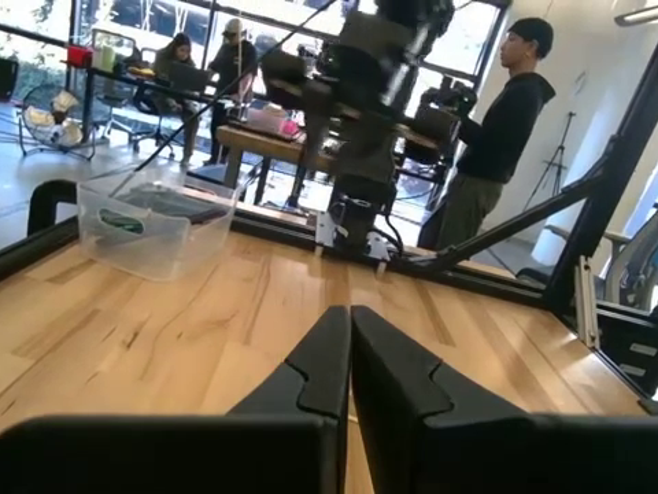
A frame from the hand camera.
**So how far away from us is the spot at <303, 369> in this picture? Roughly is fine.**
0.07 m

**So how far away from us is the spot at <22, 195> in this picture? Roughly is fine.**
2.78 m

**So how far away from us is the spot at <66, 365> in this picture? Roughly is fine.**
0.34 m

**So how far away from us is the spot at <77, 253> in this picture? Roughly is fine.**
0.51 m

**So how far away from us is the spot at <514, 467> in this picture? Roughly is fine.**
0.04 m

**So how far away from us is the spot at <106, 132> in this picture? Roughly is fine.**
3.65 m

